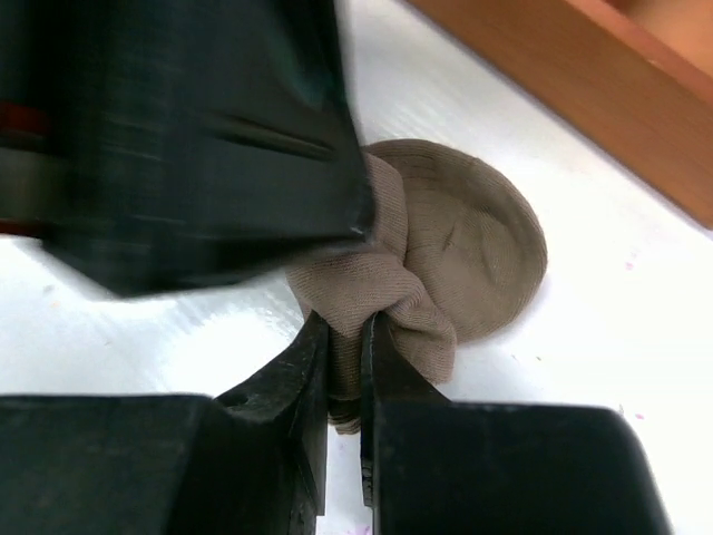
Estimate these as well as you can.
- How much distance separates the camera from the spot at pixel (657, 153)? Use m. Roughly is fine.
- 0.15 metres
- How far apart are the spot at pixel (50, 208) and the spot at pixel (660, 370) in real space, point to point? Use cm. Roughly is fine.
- 19 centimetres
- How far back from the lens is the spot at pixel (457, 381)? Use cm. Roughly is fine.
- 16 centimetres
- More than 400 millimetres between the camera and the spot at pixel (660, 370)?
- no
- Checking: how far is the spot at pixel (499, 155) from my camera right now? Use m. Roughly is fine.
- 0.17 metres
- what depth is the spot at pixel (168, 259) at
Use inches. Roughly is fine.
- 2 inches
